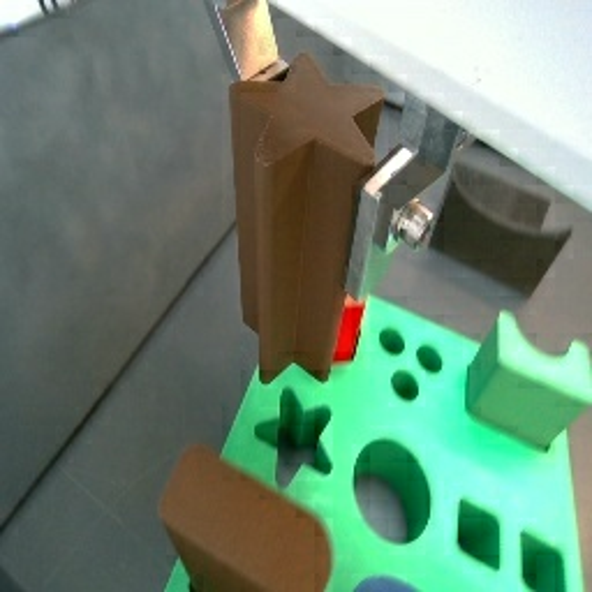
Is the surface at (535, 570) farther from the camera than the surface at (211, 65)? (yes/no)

no

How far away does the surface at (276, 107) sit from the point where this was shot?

Maybe 4.6 inches.

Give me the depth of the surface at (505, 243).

The surface at (505, 243) sits about 15.4 inches away.

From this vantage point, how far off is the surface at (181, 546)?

Close to 5.3 inches.

